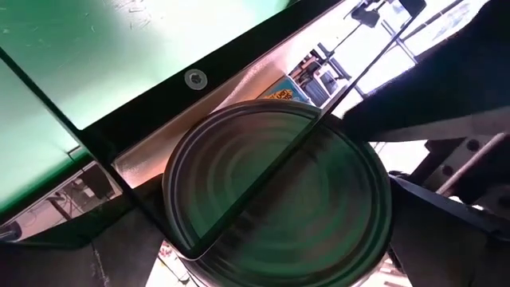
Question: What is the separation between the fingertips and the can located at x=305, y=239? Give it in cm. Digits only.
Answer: 2.9

